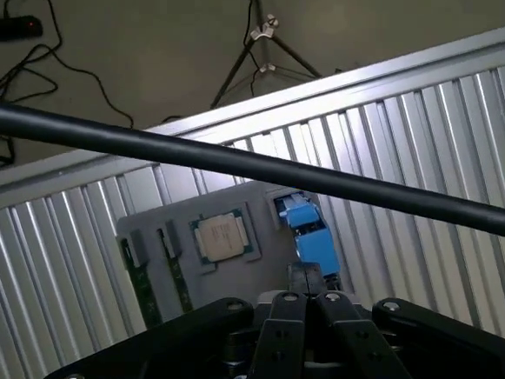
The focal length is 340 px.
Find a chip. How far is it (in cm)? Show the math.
Pixel: (222, 235)
Edges: (198, 244), (244, 230)
Size in the image = √((244 − 198)² + (244 − 230)²) = 48 px
True size ≈ 4.8 cm
Depth = focal length × true size ÷ size in the image = 340 × 4.8 ÷ 48 = 34.0 cm
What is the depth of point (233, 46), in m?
1.171
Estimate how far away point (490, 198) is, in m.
0.350
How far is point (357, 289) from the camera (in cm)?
35.6
